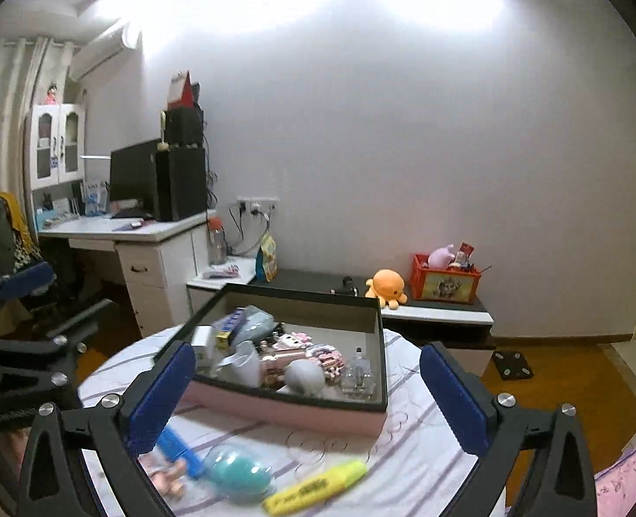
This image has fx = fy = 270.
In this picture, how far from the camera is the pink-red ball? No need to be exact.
I can't see the pink-red ball here.

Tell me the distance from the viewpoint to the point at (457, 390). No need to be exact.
3in.

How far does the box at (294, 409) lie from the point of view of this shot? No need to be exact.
Somewhere near 10in.

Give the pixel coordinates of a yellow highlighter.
(316, 488)

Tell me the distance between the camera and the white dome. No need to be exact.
I'd say 10in.

